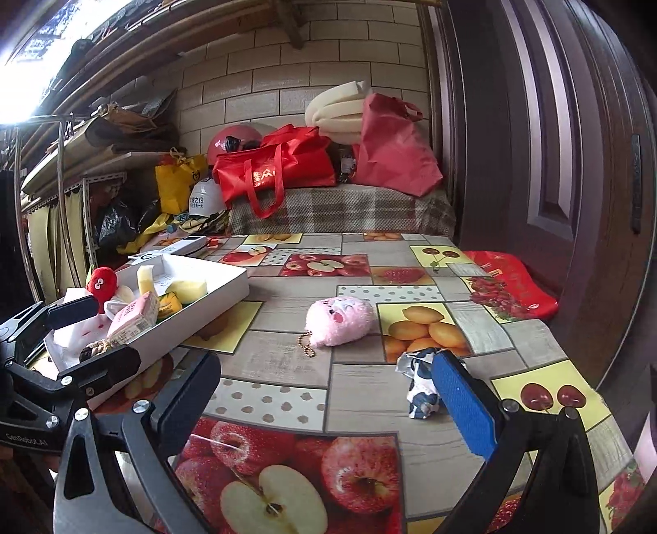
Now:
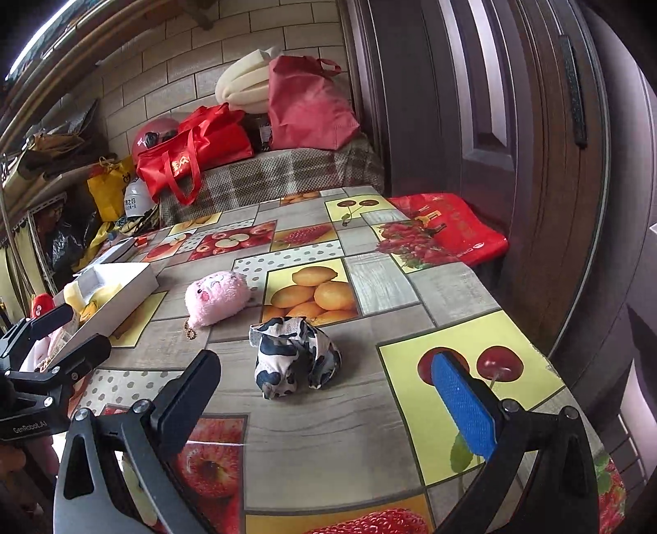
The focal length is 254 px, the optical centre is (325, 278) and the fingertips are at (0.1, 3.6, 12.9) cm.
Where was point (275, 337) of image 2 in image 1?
[430, 364]
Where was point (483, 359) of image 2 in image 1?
[560, 393]
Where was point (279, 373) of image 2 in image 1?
[436, 395]
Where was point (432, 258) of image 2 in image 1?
[516, 313]
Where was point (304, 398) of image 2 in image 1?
[445, 418]
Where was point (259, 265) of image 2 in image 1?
[365, 296]
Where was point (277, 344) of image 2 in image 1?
[429, 370]
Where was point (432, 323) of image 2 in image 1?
[524, 364]
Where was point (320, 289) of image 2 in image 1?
[433, 328]
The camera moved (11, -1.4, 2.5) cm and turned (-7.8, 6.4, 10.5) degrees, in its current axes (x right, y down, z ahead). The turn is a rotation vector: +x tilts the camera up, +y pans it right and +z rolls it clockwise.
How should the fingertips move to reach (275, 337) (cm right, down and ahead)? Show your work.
In image 1: (430, 364)
Lens distortion: too large to triangulate
Depth: about 17.6 cm
Right of the camera: about -3.6 cm
Down from the camera: about 4.2 cm
From the fingertips = (right, down, depth) - fingertips = (-3.6, 4.2, 17.6) - (0.1, 3.6, 12.9) = (-3.7, 0.6, 4.7) cm
If I closed now, would that point be between the fingertips? no
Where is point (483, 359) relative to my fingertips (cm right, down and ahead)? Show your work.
In image 1: (560, 393)
Lens distortion: too large to triangulate
Depth: about 16.2 cm
Right of the camera: about 12.2 cm
Down from the camera: about 6.3 cm
From the fingertips = (right, down, depth) - fingertips = (12.2, 6.3, 16.2) - (0.1, 3.6, 12.9) = (12.1, 2.7, 3.3) cm
If I closed now, would that point be between the fingertips? no
